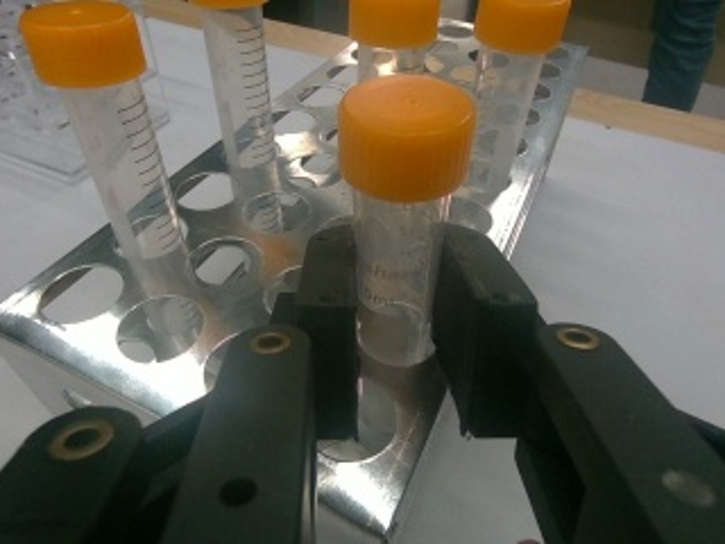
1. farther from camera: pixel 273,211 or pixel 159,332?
pixel 273,211
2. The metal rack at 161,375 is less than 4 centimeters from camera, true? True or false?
false
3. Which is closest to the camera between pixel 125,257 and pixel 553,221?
pixel 125,257
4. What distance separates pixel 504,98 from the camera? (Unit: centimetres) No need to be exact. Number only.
13
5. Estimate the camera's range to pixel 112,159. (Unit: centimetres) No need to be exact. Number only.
11
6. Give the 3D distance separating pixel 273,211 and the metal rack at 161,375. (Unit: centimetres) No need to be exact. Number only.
6
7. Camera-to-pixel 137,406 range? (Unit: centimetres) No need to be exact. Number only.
10
